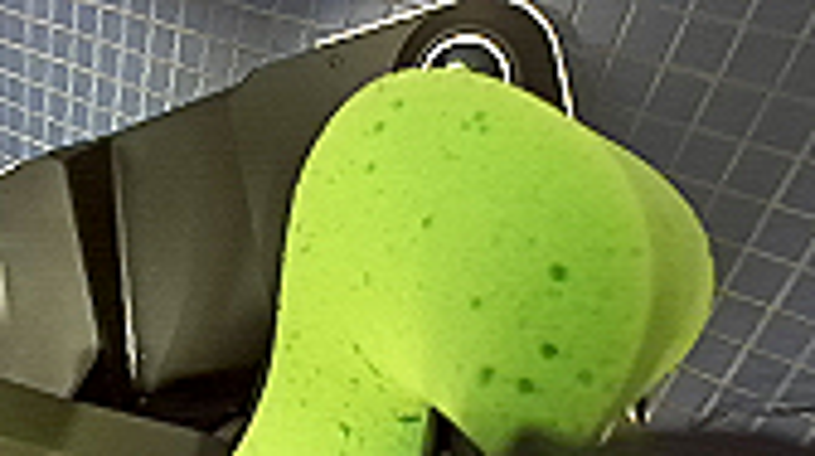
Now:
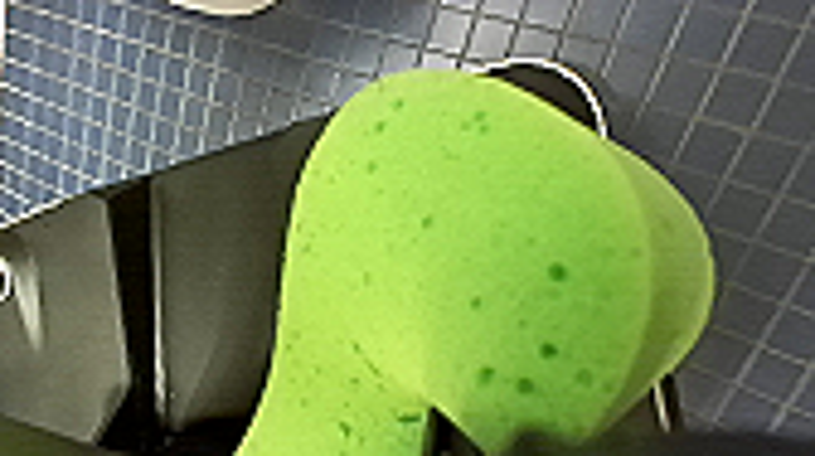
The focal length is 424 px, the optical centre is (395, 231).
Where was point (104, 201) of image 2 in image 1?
[61, 163]
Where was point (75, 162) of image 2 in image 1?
[39, 135]
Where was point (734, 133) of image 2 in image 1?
[701, 80]
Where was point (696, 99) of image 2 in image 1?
[664, 47]
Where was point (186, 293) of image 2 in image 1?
[153, 255]
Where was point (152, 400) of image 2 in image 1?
[123, 361]
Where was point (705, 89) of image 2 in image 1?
[673, 37]
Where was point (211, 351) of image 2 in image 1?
[180, 312]
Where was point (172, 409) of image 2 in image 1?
[143, 371]
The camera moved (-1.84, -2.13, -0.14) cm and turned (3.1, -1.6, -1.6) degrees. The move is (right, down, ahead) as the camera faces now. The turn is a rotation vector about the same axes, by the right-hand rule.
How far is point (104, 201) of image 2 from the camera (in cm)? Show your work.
Same point in image 1: (61, 163)
Lens distortion: small
Corrected for the turn = (61, 163) rotated by (-3.1, 1.6, 1.6) degrees = (84, 179)
Parallax in y = 179 - 201 = -22 px
Pixels from centre = 179 - 231 = -52 px
Depth = (focal length · move down - pixels from centre · move ahead) / parallax = (424 · (-2.13) - (-52) · (-0.14)) / (-22) = (-903.12 - 7.28) / (-22) = -910.4 / (-22) = 41.4 cm
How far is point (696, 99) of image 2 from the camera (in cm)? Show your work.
Same point in image 1: (664, 47)
Lens distortion: small
Corrected for the turn = (664, 47) rotated by (-3.1, 1.6, 1.6) degrees = (680, 78)
Parallax in y = 78 - 99 = -21 px
Pixels from centre = 78 - 231 = -153 px
Depth = (focal length · move down - pixels from centre · move ahead) / parallax = (424 · (-2.13) - (-153) · (-0.14)) / (-21) = (-903.12 - 21.42) / (-21) = -924.54 / (-21) = 44.0 cm
